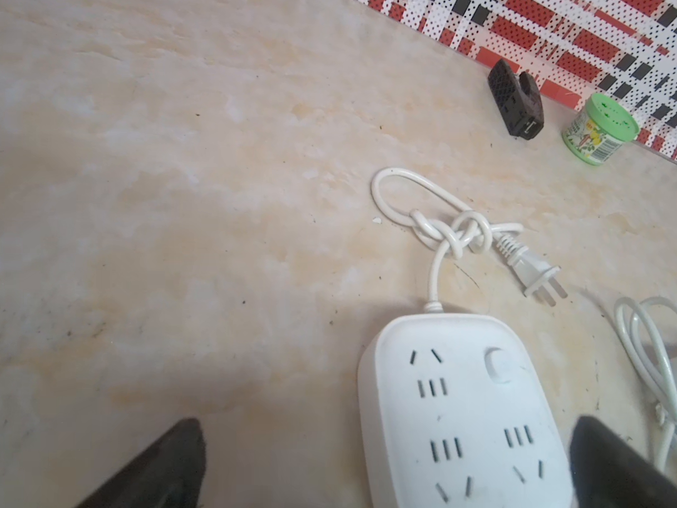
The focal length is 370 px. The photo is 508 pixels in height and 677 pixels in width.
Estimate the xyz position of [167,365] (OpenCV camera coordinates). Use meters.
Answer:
(-0.076, 0.047, 0.186)

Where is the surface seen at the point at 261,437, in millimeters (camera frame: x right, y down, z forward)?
(-33, 77, 181)

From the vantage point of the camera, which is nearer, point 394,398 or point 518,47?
point 394,398

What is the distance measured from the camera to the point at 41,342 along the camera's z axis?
0.588 ft

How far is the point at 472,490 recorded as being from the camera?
16.2cm

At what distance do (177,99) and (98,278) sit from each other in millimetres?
136

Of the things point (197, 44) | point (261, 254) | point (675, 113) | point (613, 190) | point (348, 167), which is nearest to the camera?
point (261, 254)

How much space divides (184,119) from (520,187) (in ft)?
0.972

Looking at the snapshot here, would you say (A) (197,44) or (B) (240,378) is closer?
(B) (240,378)

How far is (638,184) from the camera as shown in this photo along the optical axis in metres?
0.432

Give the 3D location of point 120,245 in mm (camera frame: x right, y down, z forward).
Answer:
(-109, -5, 209)

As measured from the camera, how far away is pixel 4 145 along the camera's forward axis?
221mm

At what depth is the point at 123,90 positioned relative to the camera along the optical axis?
26.4 centimetres

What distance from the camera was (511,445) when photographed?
177mm

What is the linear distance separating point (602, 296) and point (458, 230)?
155 millimetres

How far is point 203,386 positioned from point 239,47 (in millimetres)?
267

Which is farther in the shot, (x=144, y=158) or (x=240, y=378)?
(x=144, y=158)

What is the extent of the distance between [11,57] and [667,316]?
53.2cm

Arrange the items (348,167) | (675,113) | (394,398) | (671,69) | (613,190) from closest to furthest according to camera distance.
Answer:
1. (394,398)
2. (348,167)
3. (613,190)
4. (671,69)
5. (675,113)

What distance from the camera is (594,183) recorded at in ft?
1.304

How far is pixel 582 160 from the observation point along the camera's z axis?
417 mm

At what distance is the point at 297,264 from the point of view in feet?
0.764

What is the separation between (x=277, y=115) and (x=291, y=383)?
0.631ft
